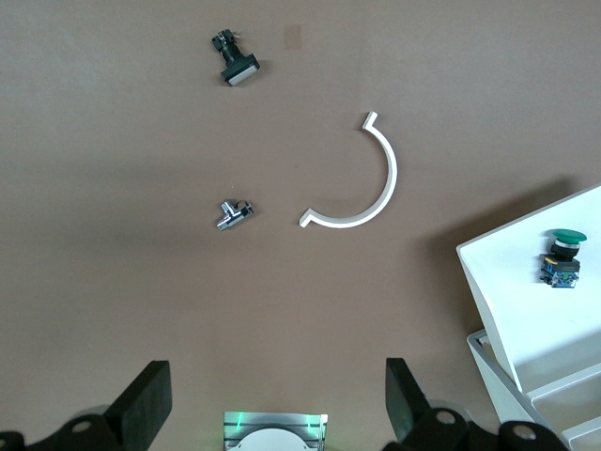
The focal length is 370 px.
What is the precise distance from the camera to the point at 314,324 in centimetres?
62.8

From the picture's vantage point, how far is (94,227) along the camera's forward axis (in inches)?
22.15

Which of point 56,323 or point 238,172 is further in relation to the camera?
point 56,323

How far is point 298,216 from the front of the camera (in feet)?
1.861

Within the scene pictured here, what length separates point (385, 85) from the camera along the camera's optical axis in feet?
1.678

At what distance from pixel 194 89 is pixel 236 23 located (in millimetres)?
104

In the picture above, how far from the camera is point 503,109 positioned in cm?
52.7

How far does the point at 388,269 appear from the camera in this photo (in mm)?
600

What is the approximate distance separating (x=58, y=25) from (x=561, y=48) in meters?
0.683

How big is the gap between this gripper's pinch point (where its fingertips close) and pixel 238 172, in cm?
41.6

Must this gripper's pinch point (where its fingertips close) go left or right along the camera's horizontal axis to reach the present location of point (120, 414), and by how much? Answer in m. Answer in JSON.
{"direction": "left", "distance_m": 0.047}

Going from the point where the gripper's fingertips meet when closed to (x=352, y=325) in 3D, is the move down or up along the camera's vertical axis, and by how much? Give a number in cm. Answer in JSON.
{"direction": "down", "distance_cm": 10.4}

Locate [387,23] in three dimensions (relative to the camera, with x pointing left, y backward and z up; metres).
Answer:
(-0.113, -0.487, 0.278)

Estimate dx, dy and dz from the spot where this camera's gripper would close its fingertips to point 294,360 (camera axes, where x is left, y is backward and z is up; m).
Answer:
(0.006, -0.485, -0.171)

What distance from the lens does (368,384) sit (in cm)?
67.0

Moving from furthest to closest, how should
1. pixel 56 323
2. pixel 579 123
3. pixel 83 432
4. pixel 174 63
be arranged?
1. pixel 56 323
2. pixel 579 123
3. pixel 174 63
4. pixel 83 432

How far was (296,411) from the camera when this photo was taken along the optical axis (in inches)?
26.96

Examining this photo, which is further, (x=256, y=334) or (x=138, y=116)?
(x=256, y=334)

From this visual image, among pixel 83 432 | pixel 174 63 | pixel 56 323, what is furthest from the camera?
pixel 56 323

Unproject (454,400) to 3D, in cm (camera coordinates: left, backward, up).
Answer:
(-28.9, -68.8, -32.6)

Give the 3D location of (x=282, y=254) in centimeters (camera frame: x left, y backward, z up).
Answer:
(3.4, -58.5, -3.9)

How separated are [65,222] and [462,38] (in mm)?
641

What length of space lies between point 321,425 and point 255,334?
9.32 inches

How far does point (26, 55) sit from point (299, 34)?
1.209 feet

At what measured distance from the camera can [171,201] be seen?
1.817ft
